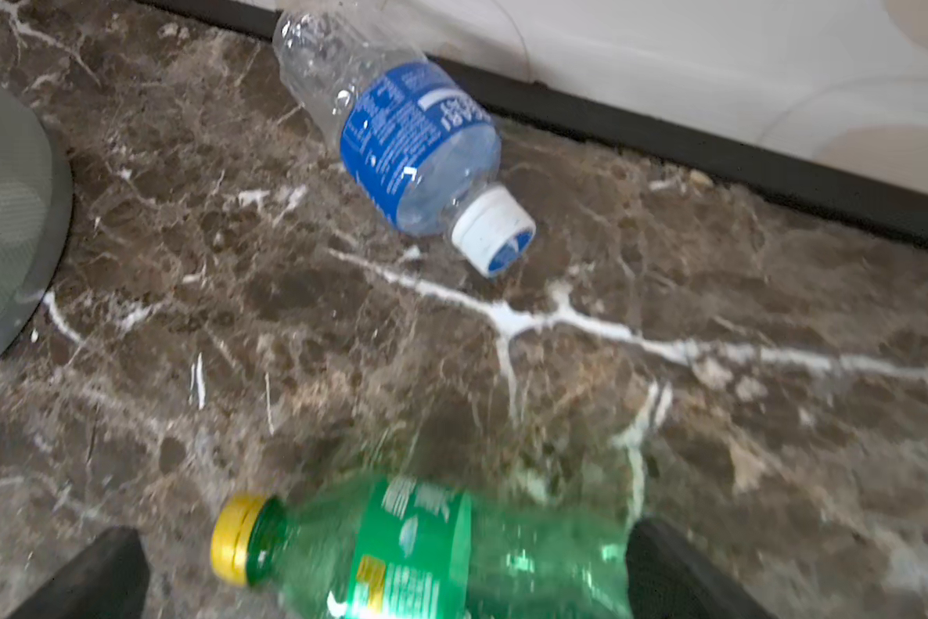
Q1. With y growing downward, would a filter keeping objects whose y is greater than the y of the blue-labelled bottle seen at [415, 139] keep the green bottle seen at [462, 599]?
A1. yes

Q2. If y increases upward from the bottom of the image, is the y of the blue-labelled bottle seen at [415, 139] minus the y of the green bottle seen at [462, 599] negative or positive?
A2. positive

